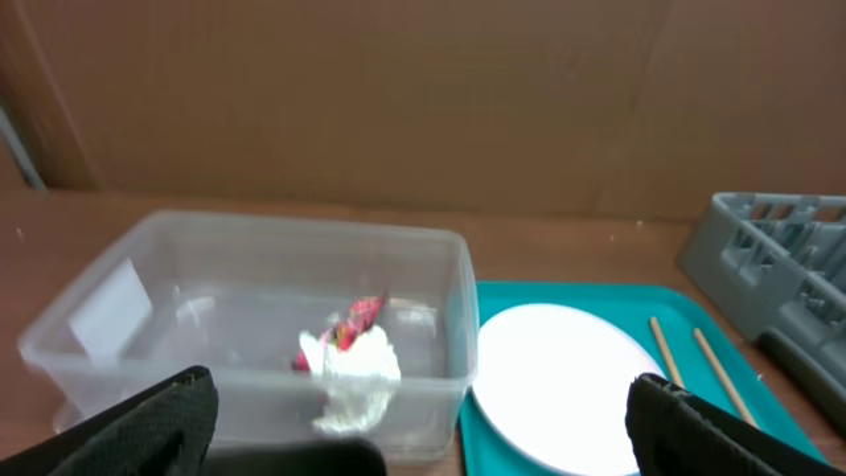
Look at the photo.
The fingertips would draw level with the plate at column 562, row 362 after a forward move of 261 mm.
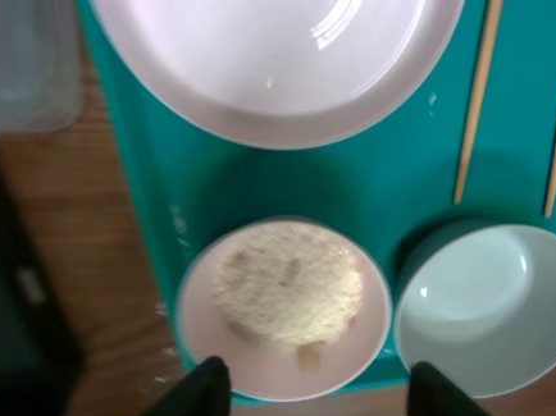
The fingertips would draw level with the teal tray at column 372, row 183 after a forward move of 177 mm.
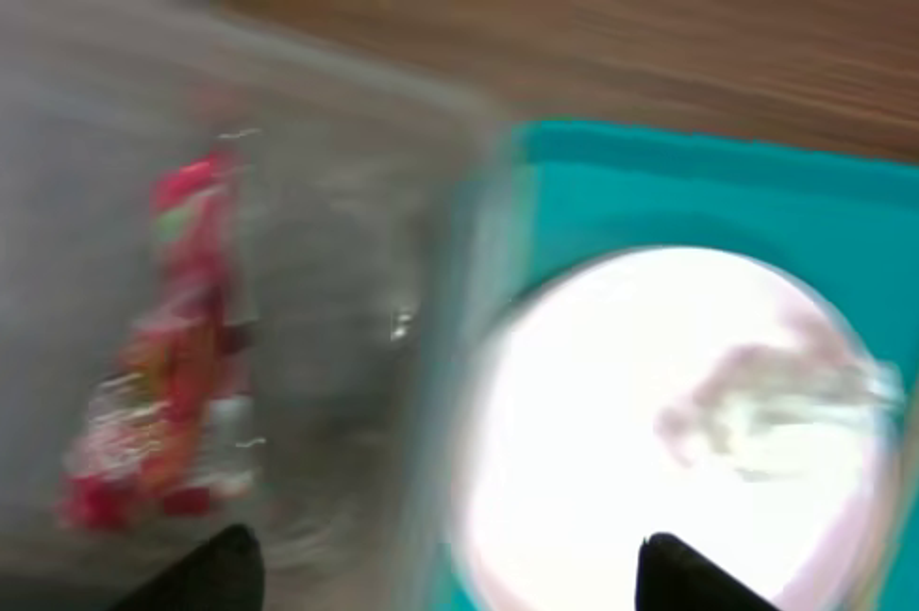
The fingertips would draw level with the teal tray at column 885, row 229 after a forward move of 194 mm.
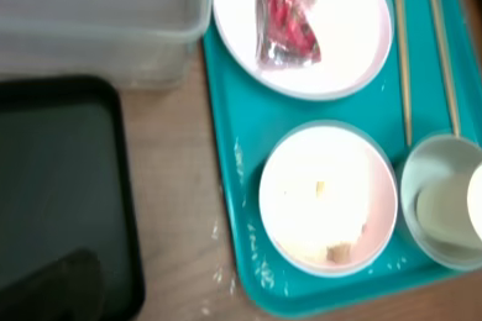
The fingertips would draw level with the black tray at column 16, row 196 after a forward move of 172 mm.
